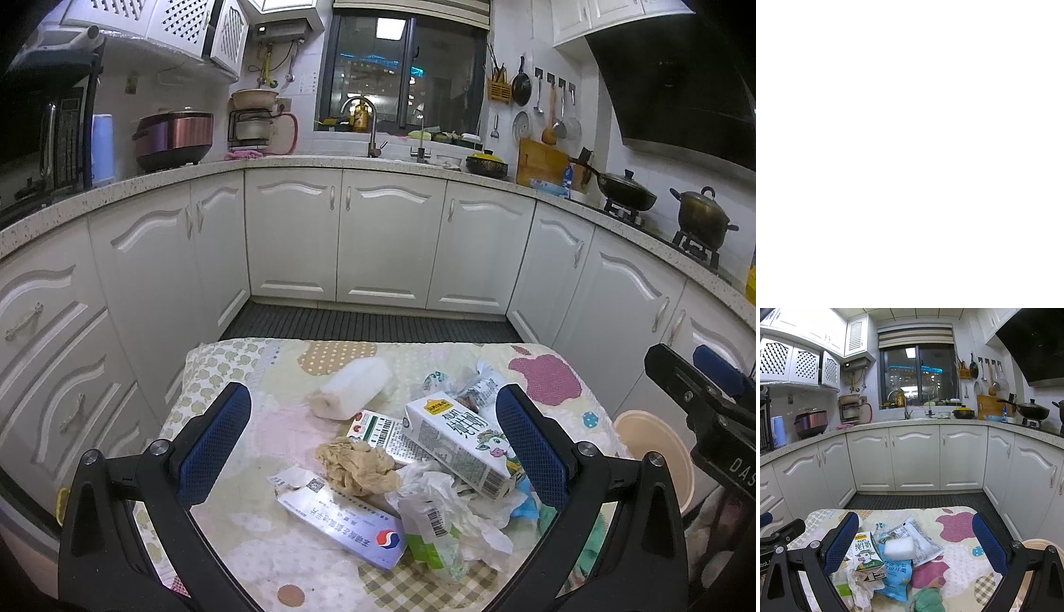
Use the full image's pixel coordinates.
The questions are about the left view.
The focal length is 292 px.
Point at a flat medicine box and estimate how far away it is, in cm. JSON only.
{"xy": [341, 523], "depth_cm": 18.5}
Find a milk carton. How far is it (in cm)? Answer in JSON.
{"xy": [458, 442], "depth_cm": 20.0}
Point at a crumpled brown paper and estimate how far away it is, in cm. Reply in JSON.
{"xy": [360, 463], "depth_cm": 20.6}
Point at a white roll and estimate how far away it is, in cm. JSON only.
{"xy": [352, 388], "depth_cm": 28.7}
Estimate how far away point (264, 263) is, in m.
1.364
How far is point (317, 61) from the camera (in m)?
1.272
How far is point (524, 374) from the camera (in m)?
0.398
